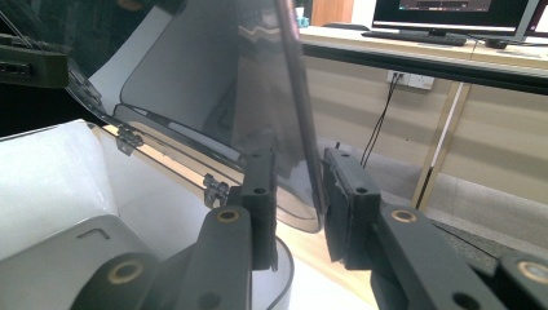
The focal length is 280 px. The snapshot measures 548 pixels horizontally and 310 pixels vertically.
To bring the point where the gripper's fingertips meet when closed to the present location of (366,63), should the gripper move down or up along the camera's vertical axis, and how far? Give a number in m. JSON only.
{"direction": "up", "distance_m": 0.286}

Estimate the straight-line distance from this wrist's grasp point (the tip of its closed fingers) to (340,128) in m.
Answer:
1.33

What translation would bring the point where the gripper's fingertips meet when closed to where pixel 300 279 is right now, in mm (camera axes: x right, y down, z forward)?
(12, 91, 105)

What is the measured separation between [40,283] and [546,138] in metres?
1.35

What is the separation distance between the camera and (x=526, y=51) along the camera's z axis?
40.38 inches

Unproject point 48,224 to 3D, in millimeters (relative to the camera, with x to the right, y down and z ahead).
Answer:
(-197, 61, 244)

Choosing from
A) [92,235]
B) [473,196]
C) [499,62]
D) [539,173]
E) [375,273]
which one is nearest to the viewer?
[375,273]

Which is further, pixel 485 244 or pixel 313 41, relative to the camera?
pixel 485 244

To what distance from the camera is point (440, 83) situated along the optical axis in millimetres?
1073

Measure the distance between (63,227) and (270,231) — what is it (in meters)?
0.27

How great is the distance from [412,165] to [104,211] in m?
1.29

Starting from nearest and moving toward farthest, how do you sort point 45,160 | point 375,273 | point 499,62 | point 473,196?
point 375,273
point 45,160
point 499,62
point 473,196

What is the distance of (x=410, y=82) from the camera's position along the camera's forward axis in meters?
1.11

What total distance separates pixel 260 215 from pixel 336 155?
3.7 centimetres

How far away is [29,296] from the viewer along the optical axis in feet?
0.65

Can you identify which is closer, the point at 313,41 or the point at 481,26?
the point at 313,41

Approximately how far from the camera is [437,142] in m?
1.16

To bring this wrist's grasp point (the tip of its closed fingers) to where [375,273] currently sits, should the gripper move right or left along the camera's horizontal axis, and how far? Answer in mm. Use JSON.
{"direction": "right", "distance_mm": 18}

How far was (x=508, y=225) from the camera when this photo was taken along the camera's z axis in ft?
4.25

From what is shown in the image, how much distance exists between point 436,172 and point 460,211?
0.33 meters

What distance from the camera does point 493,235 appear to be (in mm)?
1233

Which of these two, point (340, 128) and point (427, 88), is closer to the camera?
point (427, 88)

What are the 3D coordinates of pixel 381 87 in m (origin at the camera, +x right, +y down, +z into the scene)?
(0.464, -0.288, 1.199)

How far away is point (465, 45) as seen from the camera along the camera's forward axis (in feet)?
3.68

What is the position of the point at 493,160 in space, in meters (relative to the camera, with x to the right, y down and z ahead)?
(0.849, 0.025, 1.077)

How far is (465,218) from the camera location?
4.342 ft

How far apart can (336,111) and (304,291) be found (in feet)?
4.08
